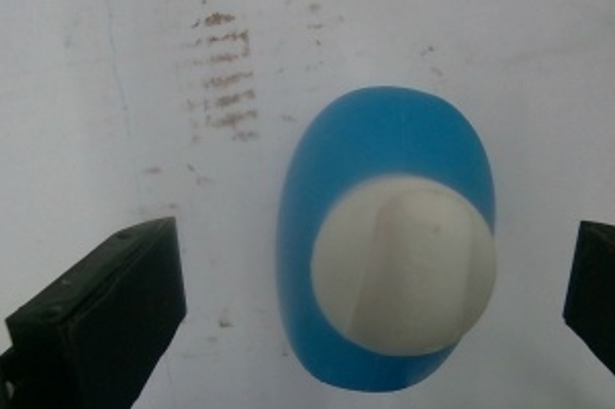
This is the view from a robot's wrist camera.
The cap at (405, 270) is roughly 3.1 centimeters across.
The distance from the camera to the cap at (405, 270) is 6.9 centimeters.
